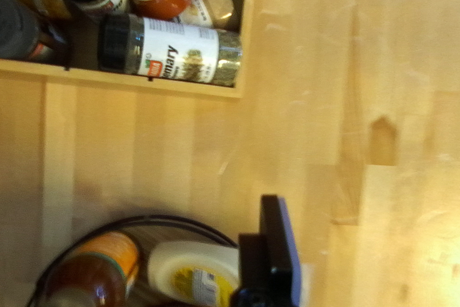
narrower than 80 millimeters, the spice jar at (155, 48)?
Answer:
Yes
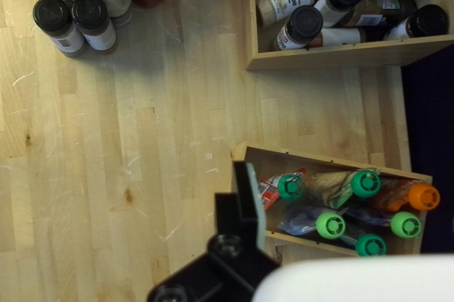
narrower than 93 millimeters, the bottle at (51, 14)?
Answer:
Yes
